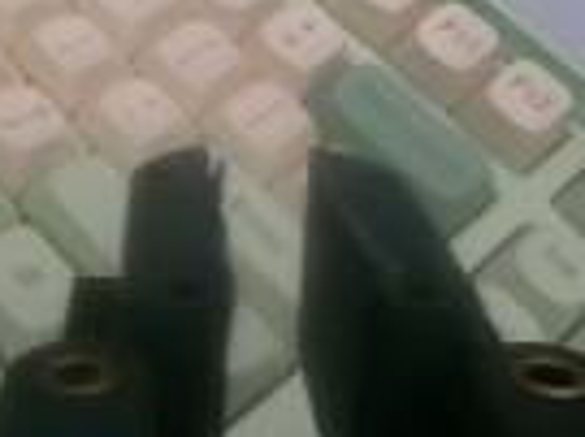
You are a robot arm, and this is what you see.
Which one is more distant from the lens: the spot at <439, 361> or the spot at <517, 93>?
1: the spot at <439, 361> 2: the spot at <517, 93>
2

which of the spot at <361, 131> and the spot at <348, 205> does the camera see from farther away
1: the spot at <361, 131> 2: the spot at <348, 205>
1

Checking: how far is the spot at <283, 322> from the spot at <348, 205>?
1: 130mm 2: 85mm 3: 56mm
3

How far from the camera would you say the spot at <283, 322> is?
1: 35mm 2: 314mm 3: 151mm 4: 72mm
3

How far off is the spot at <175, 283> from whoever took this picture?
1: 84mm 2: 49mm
1

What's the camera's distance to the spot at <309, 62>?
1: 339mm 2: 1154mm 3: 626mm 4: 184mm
4

